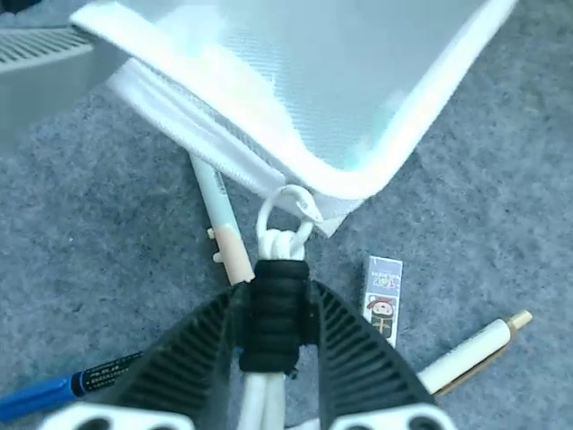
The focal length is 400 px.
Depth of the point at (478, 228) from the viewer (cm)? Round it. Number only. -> 20
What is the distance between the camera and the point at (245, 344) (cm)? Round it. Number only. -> 11
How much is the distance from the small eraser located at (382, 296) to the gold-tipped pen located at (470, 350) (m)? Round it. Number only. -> 0.05
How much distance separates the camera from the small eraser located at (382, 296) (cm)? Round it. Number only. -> 18
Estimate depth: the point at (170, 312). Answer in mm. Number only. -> 198
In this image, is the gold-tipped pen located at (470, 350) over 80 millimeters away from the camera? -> Yes
